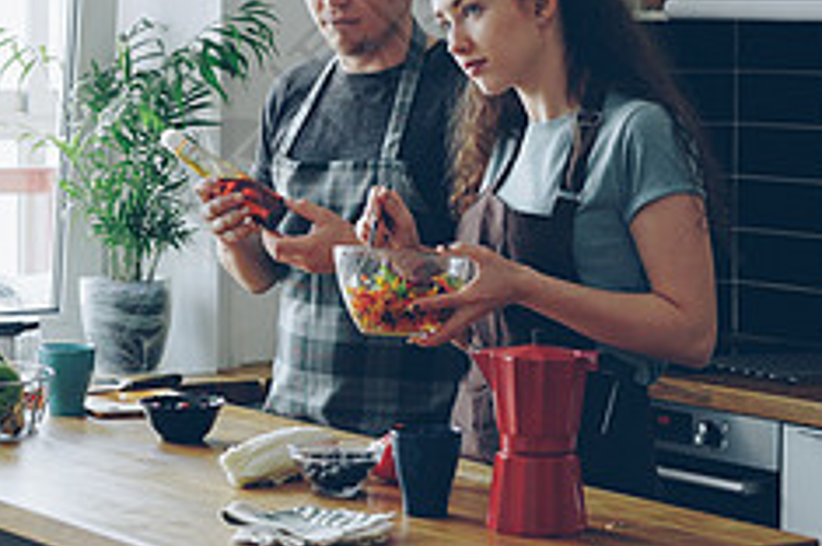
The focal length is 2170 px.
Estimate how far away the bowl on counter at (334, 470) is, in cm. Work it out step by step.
Endpoints: (291, 455), (378, 455)
Real size ≈ 10.4 cm
Size in pixels = 378 - 291 = 87 px
Distance = focal length * real size / size in pixels = 2170 * 10.4 / 87 = 259.4 cm
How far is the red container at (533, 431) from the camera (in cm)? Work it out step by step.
Endpoints: (533, 346), (533, 538)
Real size ≈ 21.4 cm
Size in pixels = 538 - 346 = 192 px
Distance = focal length * real size / size in pixels = 2170 * 21.4 / 192 = 241.9 cm
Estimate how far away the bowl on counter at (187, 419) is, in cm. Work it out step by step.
Endpoints: (140, 402), (221, 411)
Real size ≈ 11.3 cm
Size in pixels = sqrt((221 - 140)^2 + (411 - 402)^2) = 81 px
Distance = focal length * real size / size in pixels = 2170 * 11.3 / 81 = 302.7 cm
